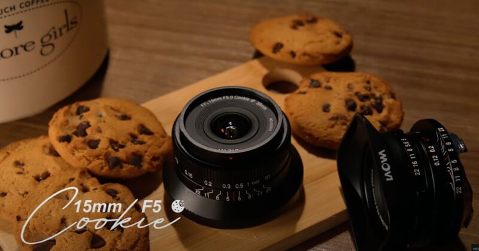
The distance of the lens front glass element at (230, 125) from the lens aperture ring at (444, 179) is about 9.1 centimetres.
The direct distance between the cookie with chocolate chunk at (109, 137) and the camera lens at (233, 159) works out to 6.9 centimetres.
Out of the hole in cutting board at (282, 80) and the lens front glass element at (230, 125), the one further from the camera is the hole in cutting board.
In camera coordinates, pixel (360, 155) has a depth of 38.5 centimetres.
